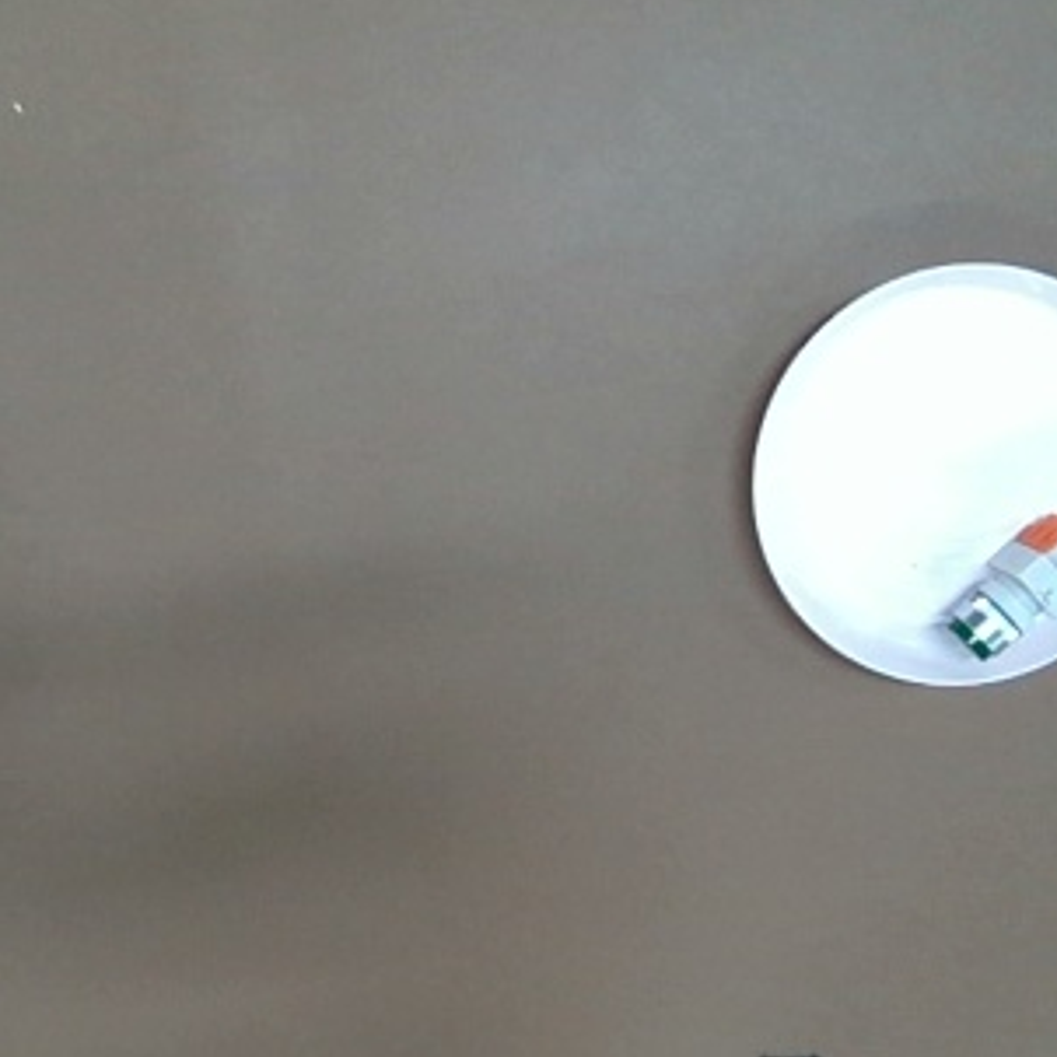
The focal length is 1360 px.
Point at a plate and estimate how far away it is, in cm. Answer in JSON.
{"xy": [967, 404], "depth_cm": 59.9}
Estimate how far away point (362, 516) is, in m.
0.62
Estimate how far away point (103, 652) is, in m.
0.63
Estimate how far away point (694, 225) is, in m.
0.59
